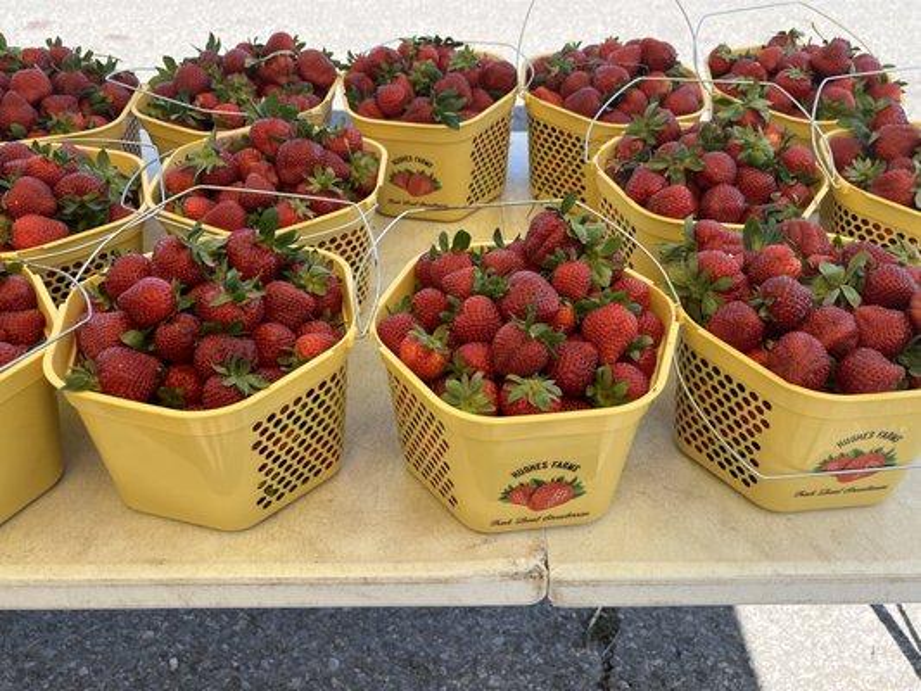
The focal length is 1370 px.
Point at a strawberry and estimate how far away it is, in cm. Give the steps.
Pixel: (522, 348)
Endpoints: (493, 360), (560, 334)
Size in the image = sqrt((560 - 493)**2 + (360 - 334)**2) = 72 px
Physical size ~ 5.0 cm
Distance = focal length * physical size / size in the image = 1370 * 5.0 / 72 = 95.1 cm
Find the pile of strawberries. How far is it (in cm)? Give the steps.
Pixel: (529, 323)
Endpoints: (377, 327), (660, 323)
Size in the image = sqrt((660 - 377)**2 + (327 - 323)**2) = 283 px
Physical size ~ 20.3 cm
Distance = focal length * physical size / size in the image = 1370 * 20.3 / 283 = 98.3 cm
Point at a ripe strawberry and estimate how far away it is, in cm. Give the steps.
Pixel: (868, 374)
Endpoints: (837, 372), (904, 375)
Size in the image = sqrt((904 - 837)**2 + (375 - 372)**2) = 67 px
Physical size ~ 4.6 cm
Distance = focal length * physical size / size in the image = 1370 * 4.6 / 67 = 94.1 cm
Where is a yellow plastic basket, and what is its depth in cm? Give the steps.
Pixel: (222, 439)
Endpoints: (94, 443), (342, 429)
Size in the image = sqrt((342 - 94)**2 + (443 - 429)**2) = 248 px
Physical size ~ 17.7 cm
Distance = focal length * physical size / size in the image = 1370 * 17.7 / 248 = 97.8 cm
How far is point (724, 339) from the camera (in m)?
0.997
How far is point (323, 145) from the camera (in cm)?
125.2
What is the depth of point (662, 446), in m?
1.100
